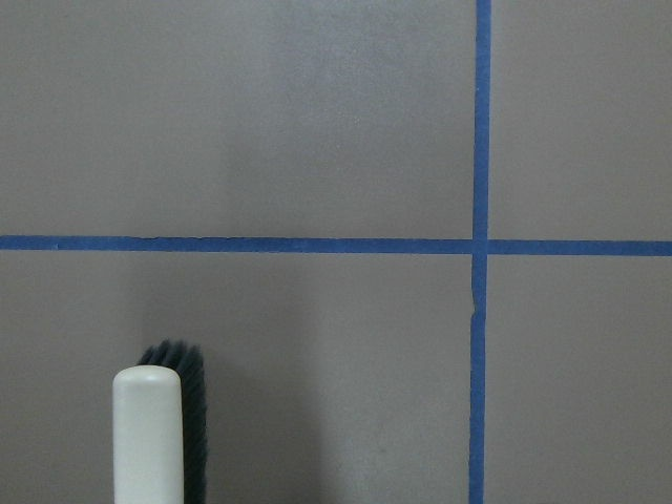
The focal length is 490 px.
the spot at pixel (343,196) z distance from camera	326mm
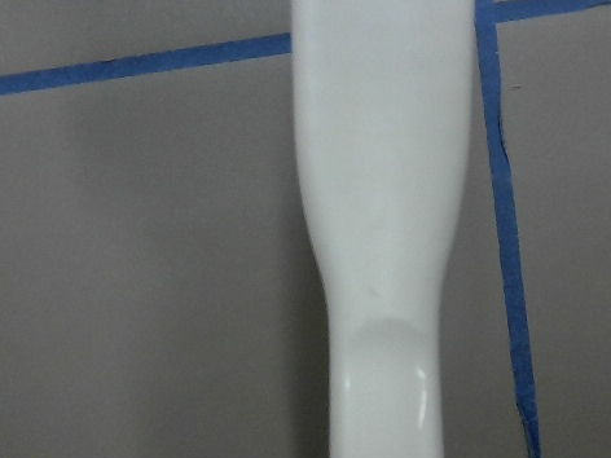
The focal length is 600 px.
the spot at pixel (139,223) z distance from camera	311mm
